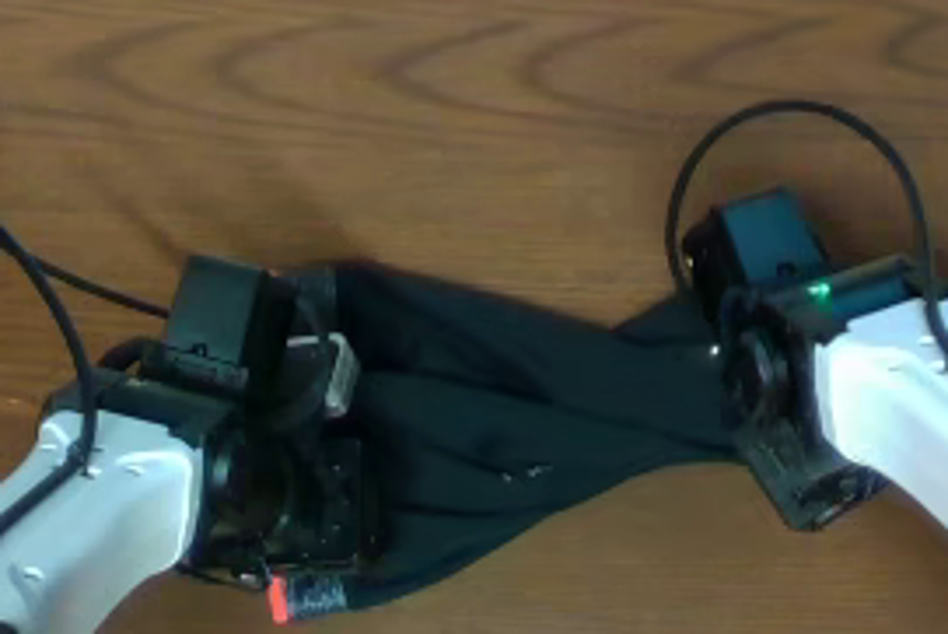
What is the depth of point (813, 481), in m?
0.85
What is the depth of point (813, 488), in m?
0.85
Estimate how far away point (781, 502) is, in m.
0.86
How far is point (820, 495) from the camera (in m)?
0.85
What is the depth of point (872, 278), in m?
0.69
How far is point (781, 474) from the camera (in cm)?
85.9
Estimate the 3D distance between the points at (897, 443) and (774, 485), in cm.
23.4
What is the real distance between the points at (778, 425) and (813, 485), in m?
0.14
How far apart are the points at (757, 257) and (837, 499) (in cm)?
16.0
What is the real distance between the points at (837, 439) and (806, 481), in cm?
18.6
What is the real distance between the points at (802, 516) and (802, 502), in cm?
0.8
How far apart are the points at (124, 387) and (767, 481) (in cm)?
36.5
